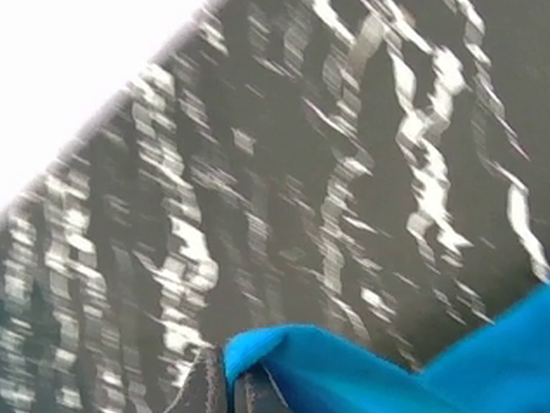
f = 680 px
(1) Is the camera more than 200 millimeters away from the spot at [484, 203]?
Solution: yes
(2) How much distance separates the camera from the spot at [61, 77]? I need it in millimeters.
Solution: about 582 millimeters
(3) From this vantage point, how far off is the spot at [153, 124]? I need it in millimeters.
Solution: about 573 millimeters
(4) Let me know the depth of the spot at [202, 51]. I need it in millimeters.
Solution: about 546 millimeters
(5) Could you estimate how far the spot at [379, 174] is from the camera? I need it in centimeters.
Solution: about 40.0 centimeters
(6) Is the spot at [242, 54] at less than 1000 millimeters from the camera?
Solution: yes
